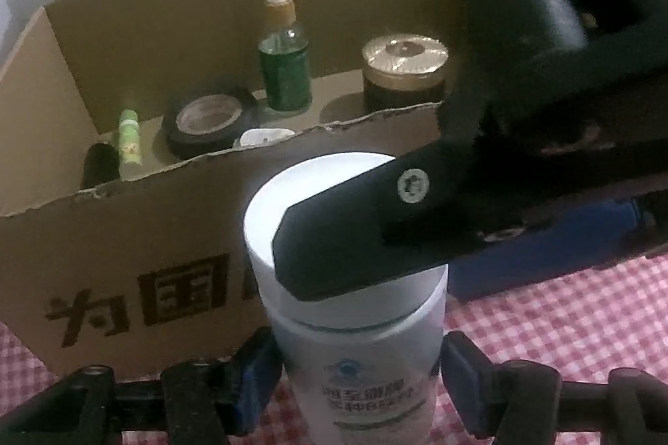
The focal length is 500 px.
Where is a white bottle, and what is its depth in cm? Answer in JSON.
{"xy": [360, 351], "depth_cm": 10.1}
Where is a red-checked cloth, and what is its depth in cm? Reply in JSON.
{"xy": [659, 317], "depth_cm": 21.9}
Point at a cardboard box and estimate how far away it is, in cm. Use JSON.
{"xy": [94, 251], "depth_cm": 14.4}
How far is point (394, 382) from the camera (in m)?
0.111
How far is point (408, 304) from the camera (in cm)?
9.8
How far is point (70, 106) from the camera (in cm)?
28.0
